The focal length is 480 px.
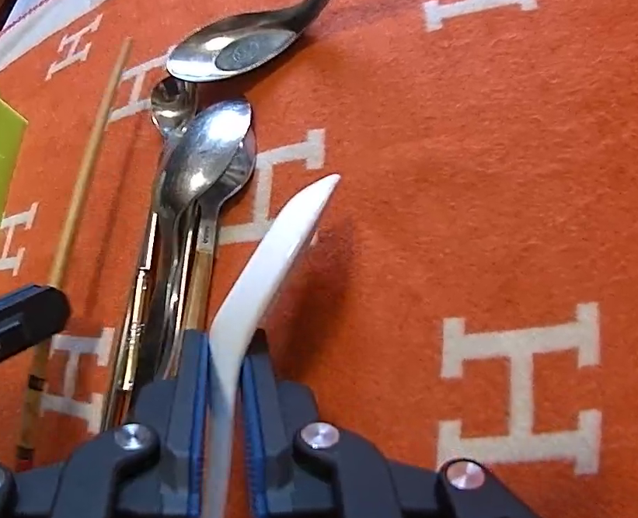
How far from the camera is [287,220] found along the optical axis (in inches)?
5.08

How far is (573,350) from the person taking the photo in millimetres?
114

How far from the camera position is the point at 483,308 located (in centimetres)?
12.8

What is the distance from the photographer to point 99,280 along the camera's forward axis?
19.3 centimetres

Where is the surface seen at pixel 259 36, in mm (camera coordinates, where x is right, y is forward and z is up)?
(-23, 188, 96)

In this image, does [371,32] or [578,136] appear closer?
[578,136]

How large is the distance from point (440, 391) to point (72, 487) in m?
0.096

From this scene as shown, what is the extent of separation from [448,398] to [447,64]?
0.110 meters

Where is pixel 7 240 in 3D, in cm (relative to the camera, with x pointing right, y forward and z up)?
(-18.2, 23.7, 0.8)

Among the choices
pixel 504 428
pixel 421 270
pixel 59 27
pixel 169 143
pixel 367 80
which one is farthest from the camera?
pixel 59 27

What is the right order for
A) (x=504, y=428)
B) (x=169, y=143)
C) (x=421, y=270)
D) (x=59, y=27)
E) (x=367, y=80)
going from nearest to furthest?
(x=504, y=428), (x=421, y=270), (x=367, y=80), (x=169, y=143), (x=59, y=27)

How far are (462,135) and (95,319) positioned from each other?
161 mm

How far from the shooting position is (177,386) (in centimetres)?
9.4

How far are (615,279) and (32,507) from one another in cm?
14.3

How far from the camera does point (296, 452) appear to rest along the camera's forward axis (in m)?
0.081

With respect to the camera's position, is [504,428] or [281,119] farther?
[281,119]

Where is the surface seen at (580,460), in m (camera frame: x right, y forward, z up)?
(0.071, 0.104, -0.053)

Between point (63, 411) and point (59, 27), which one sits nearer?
point (63, 411)

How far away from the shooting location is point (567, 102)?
133mm

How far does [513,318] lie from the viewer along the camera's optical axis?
0.124 metres

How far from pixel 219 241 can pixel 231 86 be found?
72 millimetres

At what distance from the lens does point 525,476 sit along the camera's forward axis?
108 millimetres

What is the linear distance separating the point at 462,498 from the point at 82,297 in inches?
7.13
